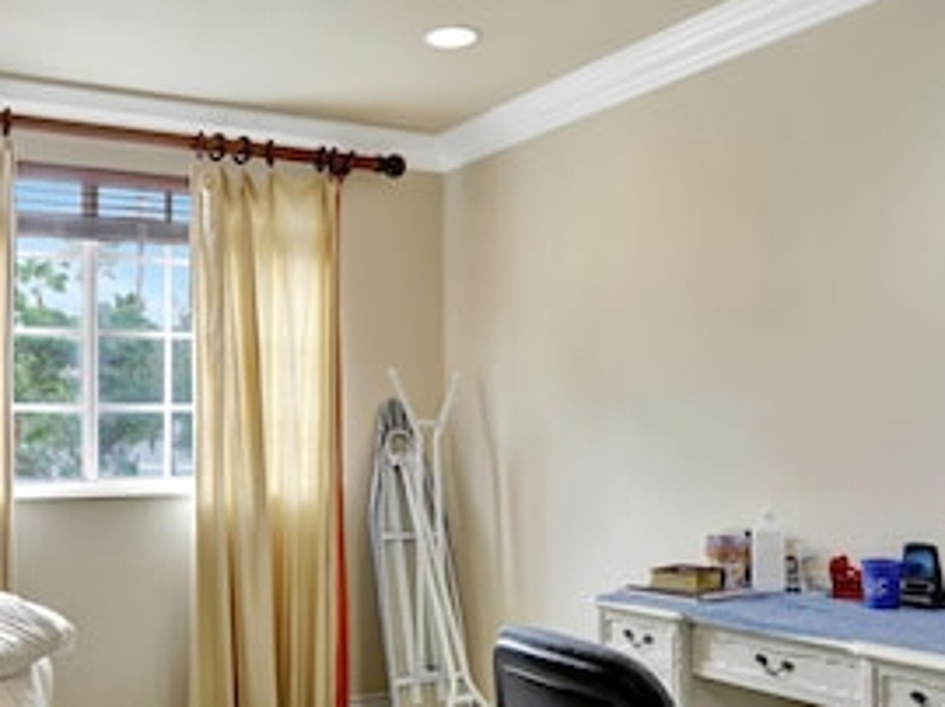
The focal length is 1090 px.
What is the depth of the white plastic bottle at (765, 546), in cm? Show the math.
Opposite edges: (767, 510), (767, 592)
True span ≈ 21.9 cm
Span in pixels = 592 - 510 = 82 px
Distance = focal length × true span / span in pixels = 1090 × 21.9 / 82 = 291.1 cm
